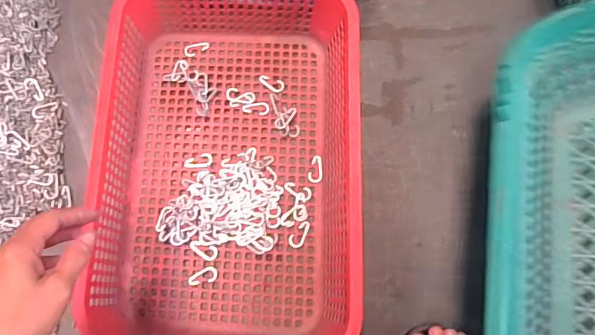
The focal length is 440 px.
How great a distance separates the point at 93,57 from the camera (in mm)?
584

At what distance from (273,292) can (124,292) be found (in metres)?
0.189

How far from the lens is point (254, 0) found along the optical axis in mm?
594

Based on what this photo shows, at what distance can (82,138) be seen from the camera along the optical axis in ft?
1.831

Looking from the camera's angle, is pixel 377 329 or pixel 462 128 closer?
pixel 377 329

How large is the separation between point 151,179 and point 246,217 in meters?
0.140

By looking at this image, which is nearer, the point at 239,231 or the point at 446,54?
the point at 239,231

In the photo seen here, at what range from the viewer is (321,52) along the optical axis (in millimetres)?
643

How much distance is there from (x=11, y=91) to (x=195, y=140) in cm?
26.4

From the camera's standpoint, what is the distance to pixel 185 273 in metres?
0.543

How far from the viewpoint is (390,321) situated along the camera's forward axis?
558 mm

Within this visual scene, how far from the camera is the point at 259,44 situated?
64.4 centimetres

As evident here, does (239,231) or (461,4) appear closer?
(239,231)

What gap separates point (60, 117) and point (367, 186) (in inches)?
17.14

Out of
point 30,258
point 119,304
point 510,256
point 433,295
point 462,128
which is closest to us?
point 30,258

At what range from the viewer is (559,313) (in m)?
0.543

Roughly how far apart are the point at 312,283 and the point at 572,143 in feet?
1.232

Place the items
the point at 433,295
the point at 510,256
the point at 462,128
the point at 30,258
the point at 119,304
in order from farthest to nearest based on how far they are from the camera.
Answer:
the point at 462,128, the point at 433,295, the point at 119,304, the point at 510,256, the point at 30,258

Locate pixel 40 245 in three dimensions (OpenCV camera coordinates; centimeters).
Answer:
(-18.5, 5.6, 28.8)

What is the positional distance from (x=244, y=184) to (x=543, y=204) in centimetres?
35.9

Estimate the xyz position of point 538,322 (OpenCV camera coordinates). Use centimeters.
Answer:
(24.8, 16.4, 51.0)

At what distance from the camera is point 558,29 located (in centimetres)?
54.2

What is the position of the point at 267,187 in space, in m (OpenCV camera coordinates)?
(-0.042, 0.027, 0.580)
